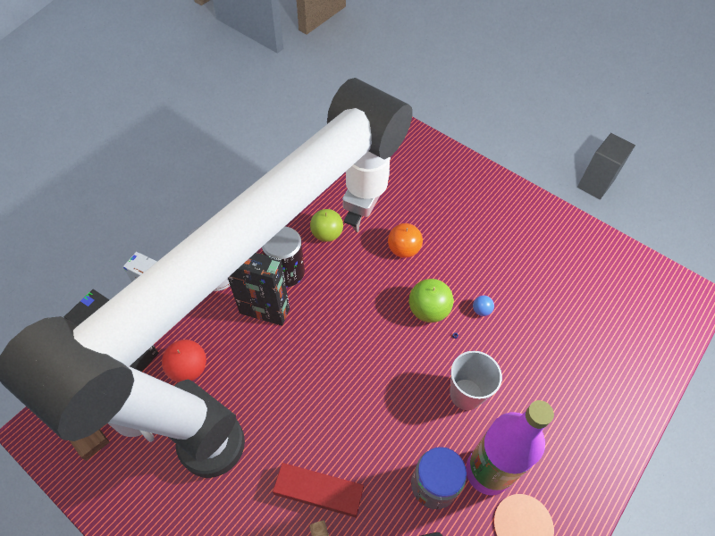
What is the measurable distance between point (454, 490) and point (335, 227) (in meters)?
0.545

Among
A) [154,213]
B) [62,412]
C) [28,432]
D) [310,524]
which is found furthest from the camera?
[154,213]

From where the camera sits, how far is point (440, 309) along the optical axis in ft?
3.390

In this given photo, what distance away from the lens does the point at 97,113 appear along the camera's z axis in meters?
2.629

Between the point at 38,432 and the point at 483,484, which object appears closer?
the point at 483,484

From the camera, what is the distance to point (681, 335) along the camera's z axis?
1.083 metres

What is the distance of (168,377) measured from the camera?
989 millimetres

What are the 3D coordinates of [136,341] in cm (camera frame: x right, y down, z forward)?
(-21.7, 7.2, 55.8)

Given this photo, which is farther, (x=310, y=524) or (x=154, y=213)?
(x=154, y=213)

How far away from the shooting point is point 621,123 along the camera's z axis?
2652mm

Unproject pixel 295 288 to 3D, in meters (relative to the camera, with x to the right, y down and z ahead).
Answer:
(-0.123, 0.041, 1.123)

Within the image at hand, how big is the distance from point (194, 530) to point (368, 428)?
317 mm

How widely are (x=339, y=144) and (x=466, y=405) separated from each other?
502 millimetres

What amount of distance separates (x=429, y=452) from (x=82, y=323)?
533 mm

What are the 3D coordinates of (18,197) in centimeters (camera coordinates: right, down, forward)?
(-140.3, -29.0, 235.6)

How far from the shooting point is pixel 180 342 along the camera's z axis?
0.988 meters

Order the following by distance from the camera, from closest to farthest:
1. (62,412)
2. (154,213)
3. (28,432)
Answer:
(62,412) → (28,432) → (154,213)

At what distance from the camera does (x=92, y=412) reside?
531 mm

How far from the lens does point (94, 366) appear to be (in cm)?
51.5

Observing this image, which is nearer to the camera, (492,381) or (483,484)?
(483,484)

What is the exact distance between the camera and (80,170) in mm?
2443

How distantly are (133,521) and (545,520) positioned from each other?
0.648 meters

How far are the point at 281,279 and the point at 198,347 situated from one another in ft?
0.619
